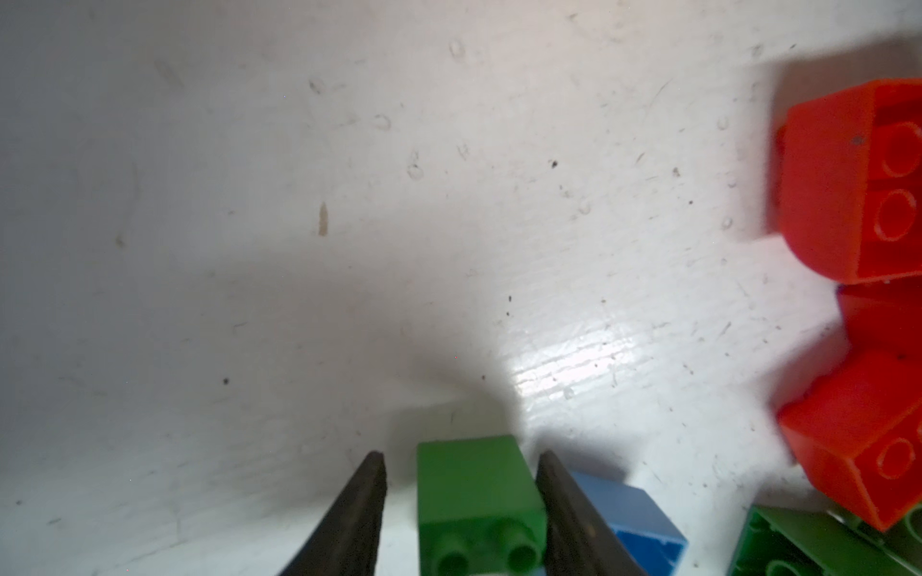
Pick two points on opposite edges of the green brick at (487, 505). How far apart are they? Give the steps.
Physical size ≈ 3.0 cm
Edges: (418, 508), (543, 503)
Size in the image = √((543 − 418)² + (508 − 503)²) = 125 px
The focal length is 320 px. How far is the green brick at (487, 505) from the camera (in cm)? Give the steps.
Depth = focal length × physical size ÷ size in the image = 320 × 3.0 ÷ 125 = 7.7 cm
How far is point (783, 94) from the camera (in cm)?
9.8
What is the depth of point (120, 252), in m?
0.085
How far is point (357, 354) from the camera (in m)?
0.097
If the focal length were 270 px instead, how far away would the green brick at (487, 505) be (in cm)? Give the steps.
Depth = focal length × physical size ÷ size in the image = 270 × 3.0 ÷ 125 = 6.5 cm
